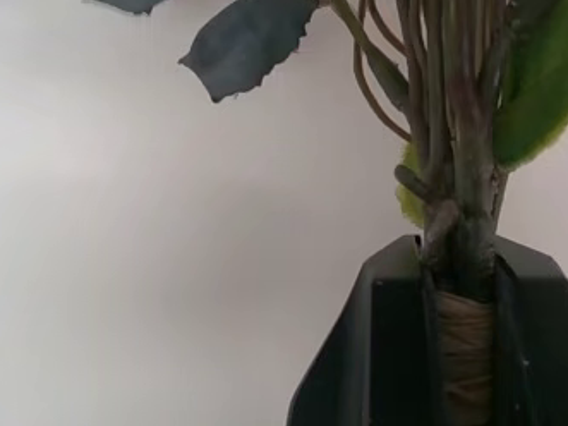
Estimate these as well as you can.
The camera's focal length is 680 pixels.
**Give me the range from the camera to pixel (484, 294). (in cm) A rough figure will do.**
9 centimeters

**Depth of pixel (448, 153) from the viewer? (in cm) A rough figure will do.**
9 centimeters

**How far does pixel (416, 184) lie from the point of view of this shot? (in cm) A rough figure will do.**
9 centimeters

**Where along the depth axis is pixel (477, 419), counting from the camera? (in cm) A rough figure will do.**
8 centimeters

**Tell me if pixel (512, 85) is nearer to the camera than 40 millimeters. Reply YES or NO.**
NO

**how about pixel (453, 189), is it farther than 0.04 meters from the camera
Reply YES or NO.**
YES

